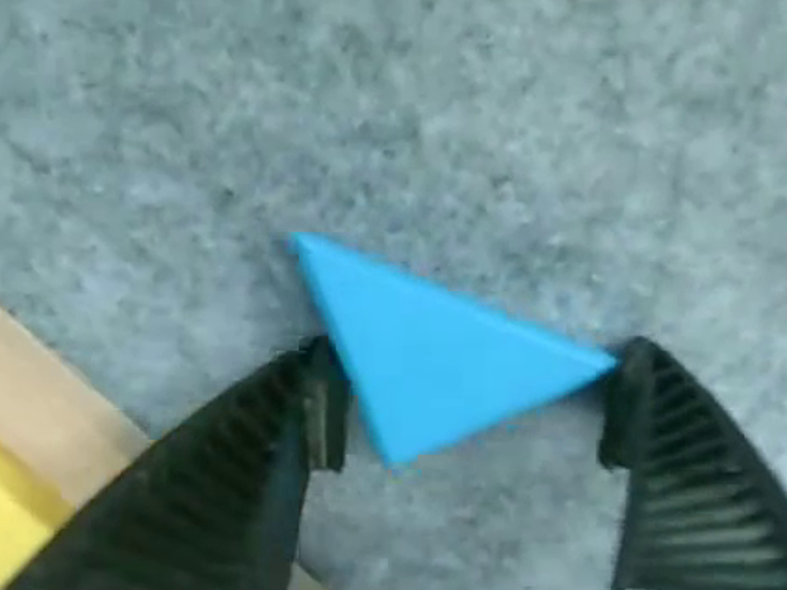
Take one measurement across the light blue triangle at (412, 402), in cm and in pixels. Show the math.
Actual size ≈ 2.4 cm
Endpoints: (388, 463), (456, 295)
Apparent size = √((456 - 388)² + (463 - 295)²) = 181 px
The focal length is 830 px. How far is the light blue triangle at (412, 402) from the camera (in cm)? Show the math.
Distance from the camera = focal length × actual size / apparent size = 830 × 2.4 / 181 = 11.0 cm
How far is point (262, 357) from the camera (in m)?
0.120
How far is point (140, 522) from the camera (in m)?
0.083
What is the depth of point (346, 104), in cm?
11.3
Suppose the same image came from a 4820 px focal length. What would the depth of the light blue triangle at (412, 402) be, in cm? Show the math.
Distance from the camera = focal length × actual size / apparent size = 4820 × 2.4 / 181 = 63.9 cm
